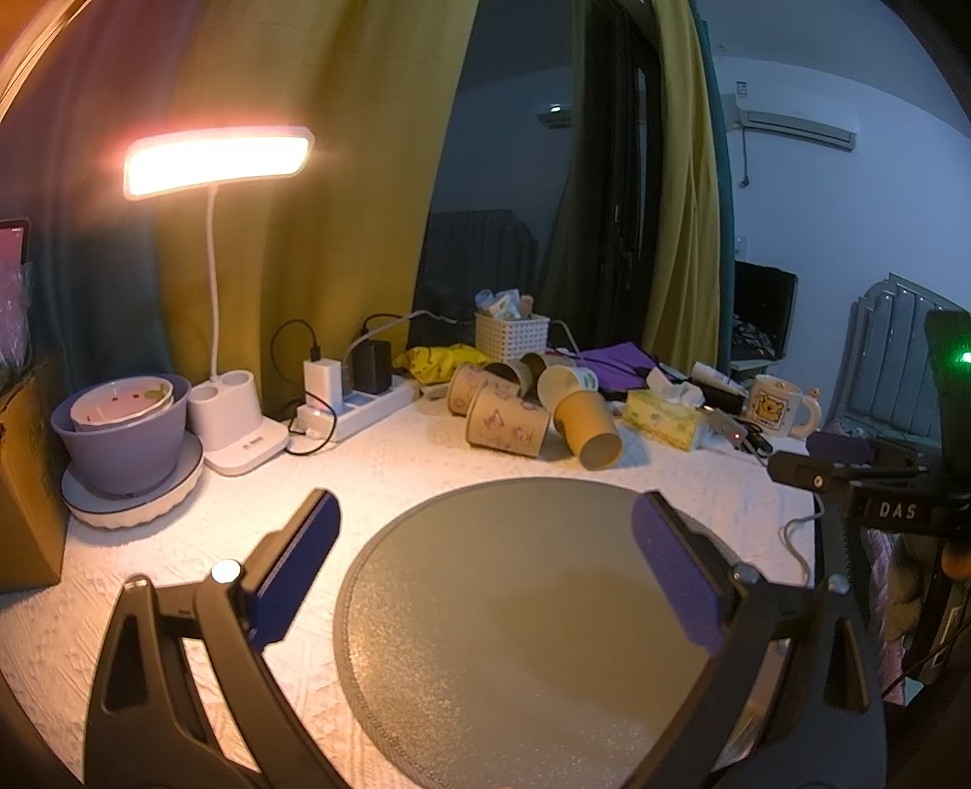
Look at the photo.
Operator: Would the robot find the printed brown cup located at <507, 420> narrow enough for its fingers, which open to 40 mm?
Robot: No.
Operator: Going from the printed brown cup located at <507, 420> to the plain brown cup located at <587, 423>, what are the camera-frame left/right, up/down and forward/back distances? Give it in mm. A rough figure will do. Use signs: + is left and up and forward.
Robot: (-88, -4, -4)
